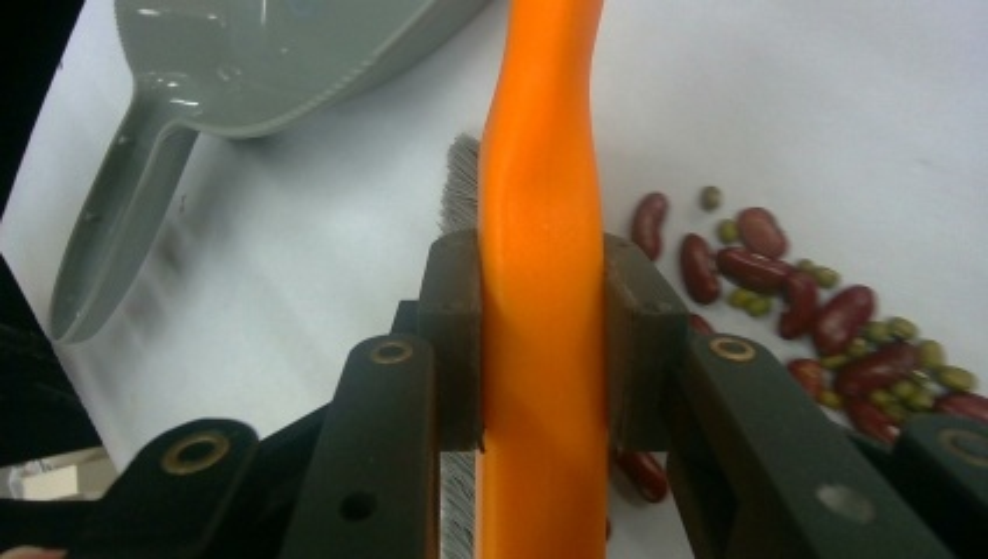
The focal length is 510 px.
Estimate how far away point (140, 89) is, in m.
0.177
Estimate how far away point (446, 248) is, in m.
0.092
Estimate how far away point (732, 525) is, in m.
0.058
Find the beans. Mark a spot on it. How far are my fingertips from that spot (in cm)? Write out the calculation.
Where the fingertips would meet: pixel (533, 308), depth ≈ 11.2 cm
Beans: pixel (802, 306), depth ≈ 10.9 cm
Forward = object depth - fingertip depth = 10.9 - 11.2 = -0.3 cm
Right of the fingertips ≈ 5.8 cm
Down from the fingertips ≈ -0.1 cm
Straight-line distance = √(forward² + right² + down²) = √((-0.3)² + 5.8² + (-0.1)²) = 5.8 cm
